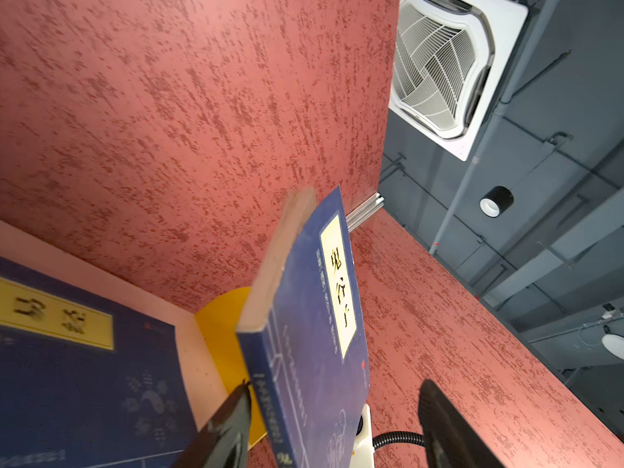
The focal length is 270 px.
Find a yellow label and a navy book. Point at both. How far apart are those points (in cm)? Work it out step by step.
Yellow label: pixel (35, 317), depth ≈ 17.0 cm
Navy book: pixel (299, 329), depth ≈ 10.1 cm
Gap across the image ≈ 17.5 cm
Depth gap = 17.0 − 10.1 = 6.9 cm
Distance = √(gap across the image² + depth gap²) = √(17.5² + 6.9²) = 18.8 cm
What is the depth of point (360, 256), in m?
0.815
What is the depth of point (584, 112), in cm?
197.8
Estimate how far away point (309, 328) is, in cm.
11.1
